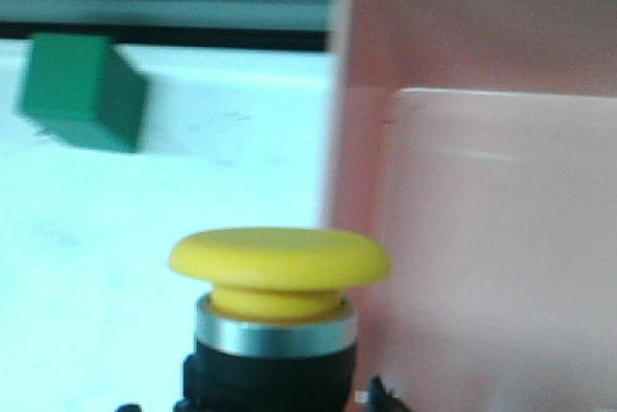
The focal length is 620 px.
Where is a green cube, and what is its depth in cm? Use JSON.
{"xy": [81, 90], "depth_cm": 31.7}
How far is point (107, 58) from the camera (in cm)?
32.2
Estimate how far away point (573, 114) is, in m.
0.303
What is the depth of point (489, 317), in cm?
29.5
